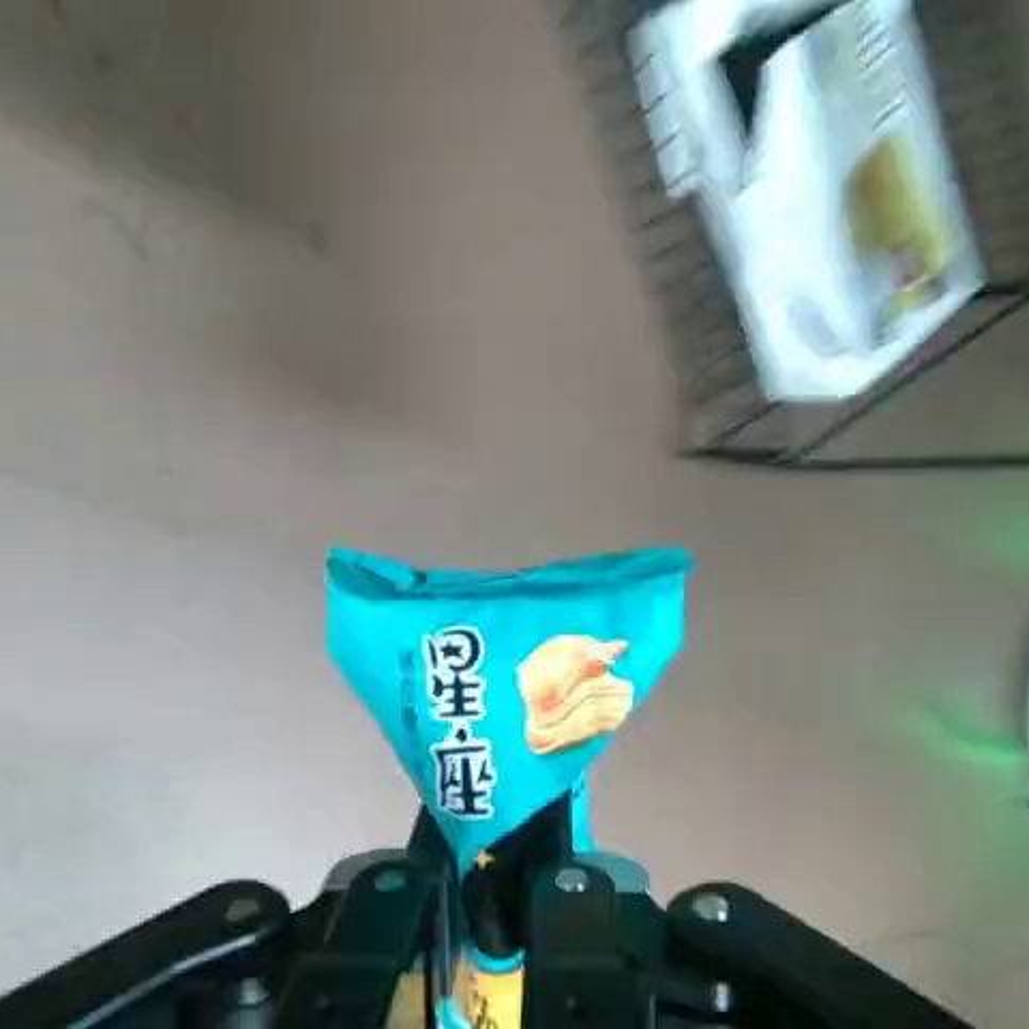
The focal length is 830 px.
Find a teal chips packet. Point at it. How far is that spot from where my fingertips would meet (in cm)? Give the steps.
Where the fingertips would meet: pixel (504, 809), depth ≈ 15.6 cm
Teal chips packet: pixel (500, 680), depth ≈ 11.8 cm
Ahead = object depth - fingertip depth = 11.8 - 15.6 = -3.8 cm
Right of the fingertips ≈ 0.2 cm
Down from the fingertips ≈ -3.2 cm
Distance = √(ahead² + right² + down²) = √((-3.8)² + 0.2² + (-3.2)²) = 5.0 cm
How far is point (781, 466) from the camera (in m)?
0.40
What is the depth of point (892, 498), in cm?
44.5
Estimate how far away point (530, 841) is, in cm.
12.1
